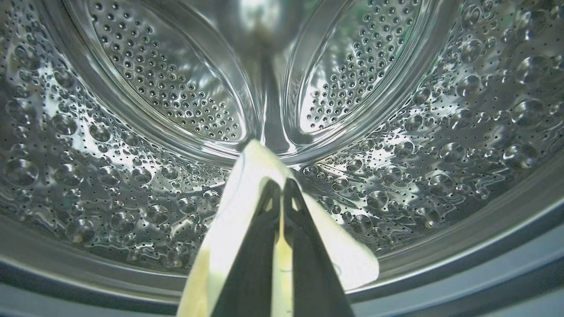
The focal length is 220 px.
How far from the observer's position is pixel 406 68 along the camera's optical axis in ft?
1.126

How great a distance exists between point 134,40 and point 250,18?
167mm

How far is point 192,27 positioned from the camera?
0.913ft

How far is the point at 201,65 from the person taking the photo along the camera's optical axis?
0.313 meters

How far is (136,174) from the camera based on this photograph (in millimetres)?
289

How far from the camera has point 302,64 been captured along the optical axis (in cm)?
33.1

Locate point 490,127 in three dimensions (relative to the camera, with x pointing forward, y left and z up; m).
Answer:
(0.225, -0.225, 0.027)

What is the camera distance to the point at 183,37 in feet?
0.941

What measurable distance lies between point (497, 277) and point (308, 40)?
1.040 ft

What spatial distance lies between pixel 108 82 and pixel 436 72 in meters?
0.481

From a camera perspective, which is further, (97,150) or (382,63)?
(382,63)

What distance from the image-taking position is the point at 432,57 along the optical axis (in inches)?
12.21

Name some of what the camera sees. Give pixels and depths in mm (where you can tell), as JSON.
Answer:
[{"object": "clothes", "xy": [238, 206]}, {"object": "steel drum", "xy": [110, 176], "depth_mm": 260}]

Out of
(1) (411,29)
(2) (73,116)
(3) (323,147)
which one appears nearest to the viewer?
(2) (73,116)

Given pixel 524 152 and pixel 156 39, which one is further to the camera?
pixel 156 39

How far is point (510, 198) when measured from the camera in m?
0.128

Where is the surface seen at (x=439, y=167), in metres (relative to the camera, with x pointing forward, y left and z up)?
(0.260, -0.192, -0.019)

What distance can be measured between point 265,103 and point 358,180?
19.5 centimetres
